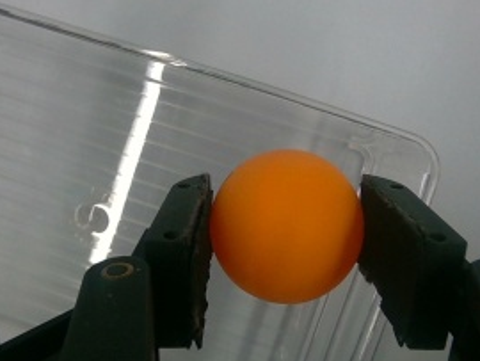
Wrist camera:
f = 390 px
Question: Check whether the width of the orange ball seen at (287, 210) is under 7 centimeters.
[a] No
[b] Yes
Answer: b

